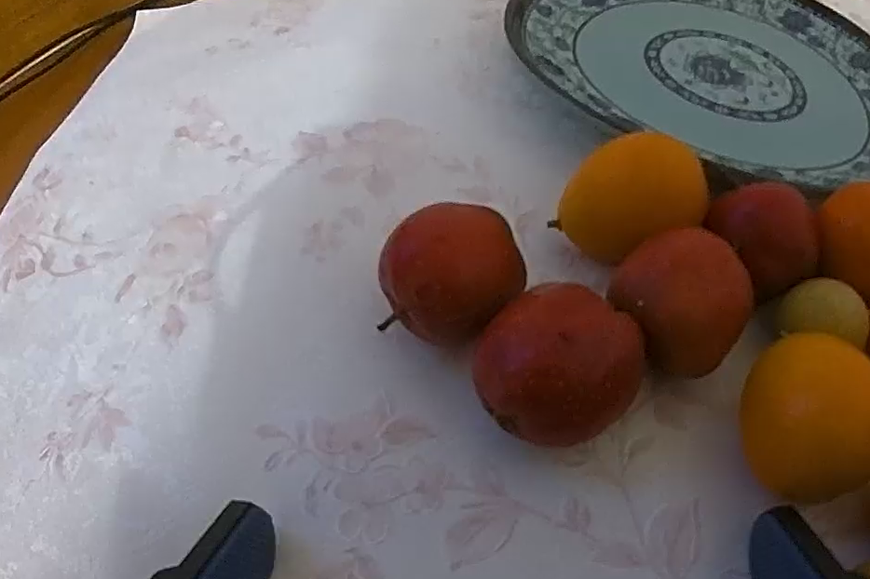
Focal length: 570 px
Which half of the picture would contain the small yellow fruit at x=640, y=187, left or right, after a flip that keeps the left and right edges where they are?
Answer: Right
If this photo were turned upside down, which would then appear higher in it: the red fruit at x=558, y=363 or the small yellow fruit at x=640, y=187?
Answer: The red fruit
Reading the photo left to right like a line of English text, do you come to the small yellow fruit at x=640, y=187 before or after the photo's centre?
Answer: After
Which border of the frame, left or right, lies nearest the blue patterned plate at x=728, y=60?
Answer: Right
